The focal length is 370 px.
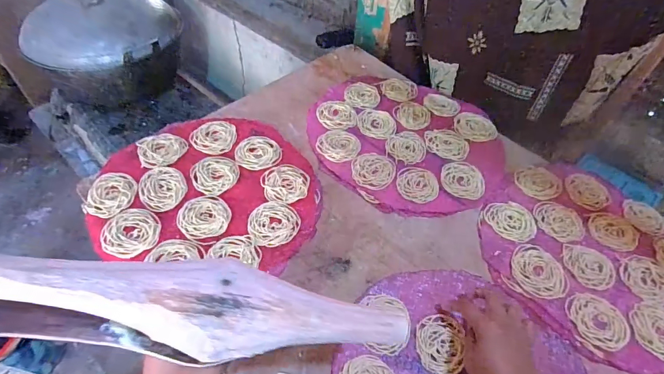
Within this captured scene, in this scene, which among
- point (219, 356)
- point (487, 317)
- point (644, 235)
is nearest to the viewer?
point (219, 356)

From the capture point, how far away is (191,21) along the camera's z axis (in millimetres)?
1505

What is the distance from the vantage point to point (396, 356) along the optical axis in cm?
47.2

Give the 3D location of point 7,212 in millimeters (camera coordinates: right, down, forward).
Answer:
(-1537, 121, 1763)

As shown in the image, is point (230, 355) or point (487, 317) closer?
point (230, 355)

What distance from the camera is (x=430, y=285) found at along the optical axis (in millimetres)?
533

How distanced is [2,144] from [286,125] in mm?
2209

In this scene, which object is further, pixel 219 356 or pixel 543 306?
pixel 543 306

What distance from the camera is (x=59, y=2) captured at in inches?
43.13

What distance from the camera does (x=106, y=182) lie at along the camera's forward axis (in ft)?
1.90

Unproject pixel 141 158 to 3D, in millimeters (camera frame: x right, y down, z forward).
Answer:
(-317, -47, 619)

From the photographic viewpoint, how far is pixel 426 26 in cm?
75.2

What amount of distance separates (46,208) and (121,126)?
2.768ft

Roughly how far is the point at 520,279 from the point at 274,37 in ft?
3.24

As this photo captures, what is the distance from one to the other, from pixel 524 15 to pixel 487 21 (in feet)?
0.21

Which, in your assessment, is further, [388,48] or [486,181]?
[388,48]

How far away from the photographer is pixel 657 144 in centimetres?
72.8

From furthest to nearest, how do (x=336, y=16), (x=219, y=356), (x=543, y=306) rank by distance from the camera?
(x=336, y=16), (x=543, y=306), (x=219, y=356)

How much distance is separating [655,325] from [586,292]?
89mm

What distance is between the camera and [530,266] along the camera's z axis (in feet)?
1.82

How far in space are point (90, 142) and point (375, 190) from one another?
102.0 cm

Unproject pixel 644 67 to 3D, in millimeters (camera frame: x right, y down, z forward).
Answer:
(509, -194, 608)

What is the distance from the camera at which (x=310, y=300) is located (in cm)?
27.9
